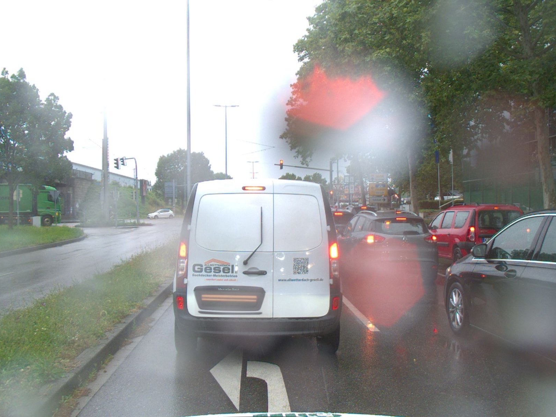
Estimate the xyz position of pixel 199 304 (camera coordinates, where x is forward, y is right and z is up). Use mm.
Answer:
(5432, -762, -884)

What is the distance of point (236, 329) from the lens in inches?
211

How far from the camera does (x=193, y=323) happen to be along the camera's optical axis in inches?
211

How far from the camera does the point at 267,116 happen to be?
217 inches

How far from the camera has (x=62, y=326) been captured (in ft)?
20.0

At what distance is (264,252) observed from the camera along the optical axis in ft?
17.9

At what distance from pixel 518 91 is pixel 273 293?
16.1 metres

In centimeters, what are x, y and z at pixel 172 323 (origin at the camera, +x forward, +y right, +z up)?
(530, -100, -104)

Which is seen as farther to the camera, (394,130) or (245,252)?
(394,130)

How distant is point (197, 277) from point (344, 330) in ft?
4.95

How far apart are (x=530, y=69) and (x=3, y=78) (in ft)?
89.8

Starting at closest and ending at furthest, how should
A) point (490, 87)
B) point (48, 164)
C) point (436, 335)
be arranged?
point (436, 335), point (490, 87), point (48, 164)

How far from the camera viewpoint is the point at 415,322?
11.4m

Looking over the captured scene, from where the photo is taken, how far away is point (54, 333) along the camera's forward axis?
551 cm

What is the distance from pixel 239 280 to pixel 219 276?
203mm

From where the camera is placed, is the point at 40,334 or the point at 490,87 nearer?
the point at 40,334

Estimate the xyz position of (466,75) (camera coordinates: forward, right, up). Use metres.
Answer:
(20.62, 6.90, 4.61)

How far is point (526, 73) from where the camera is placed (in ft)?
55.2

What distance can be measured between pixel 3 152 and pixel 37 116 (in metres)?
2.64

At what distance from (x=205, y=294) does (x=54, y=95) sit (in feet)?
96.4

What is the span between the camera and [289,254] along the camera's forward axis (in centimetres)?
549

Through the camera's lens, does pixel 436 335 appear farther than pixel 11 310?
Yes

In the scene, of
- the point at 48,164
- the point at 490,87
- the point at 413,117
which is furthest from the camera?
the point at 48,164
